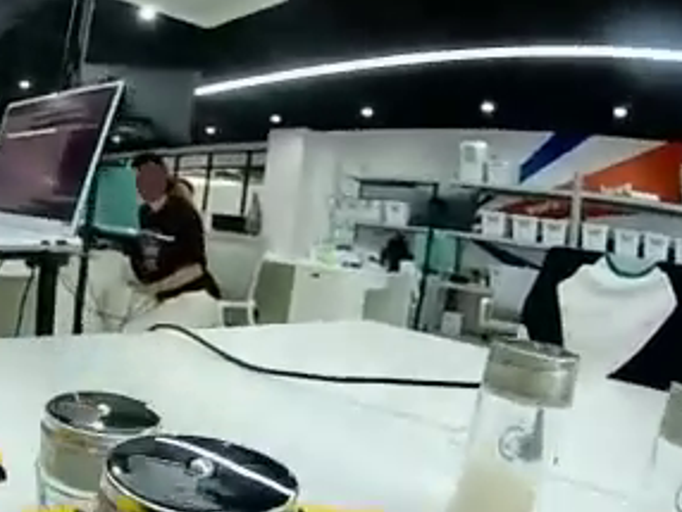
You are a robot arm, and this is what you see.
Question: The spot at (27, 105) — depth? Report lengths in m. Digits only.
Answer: 0.753

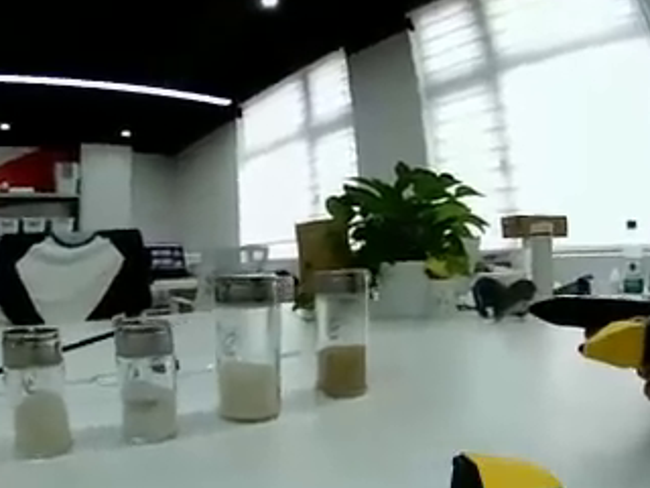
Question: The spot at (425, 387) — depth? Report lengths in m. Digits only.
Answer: 0.428

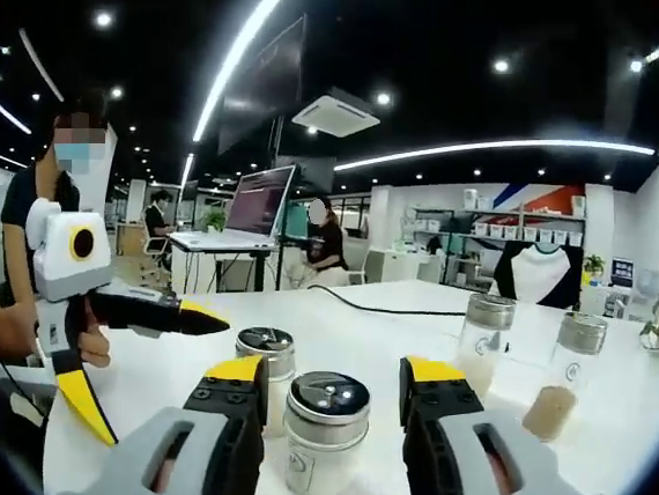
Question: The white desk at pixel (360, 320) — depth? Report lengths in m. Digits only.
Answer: 0.486

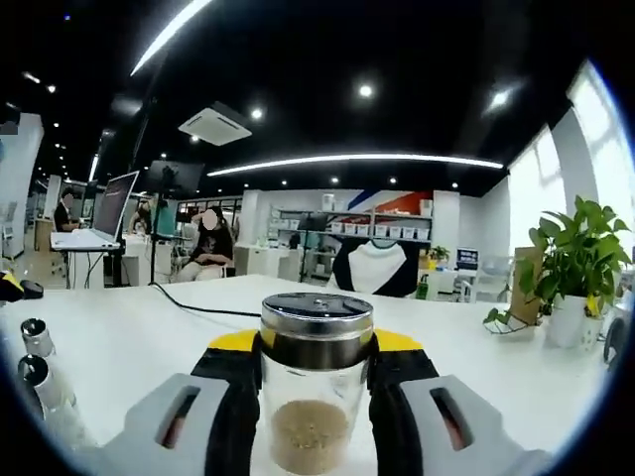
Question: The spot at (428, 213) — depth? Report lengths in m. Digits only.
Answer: 4.288

